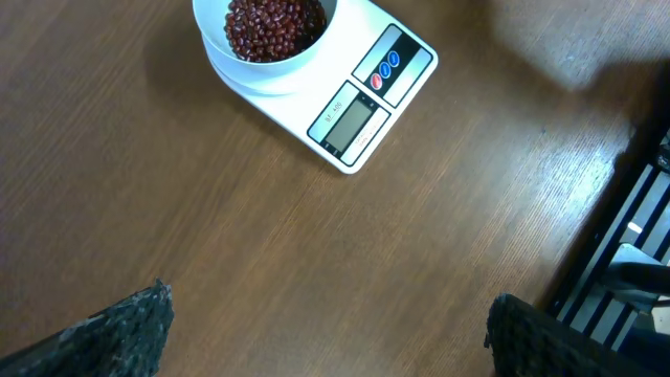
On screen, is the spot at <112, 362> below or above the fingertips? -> below
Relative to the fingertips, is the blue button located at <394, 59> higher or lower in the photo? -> higher
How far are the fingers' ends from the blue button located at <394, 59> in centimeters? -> 29.7 cm
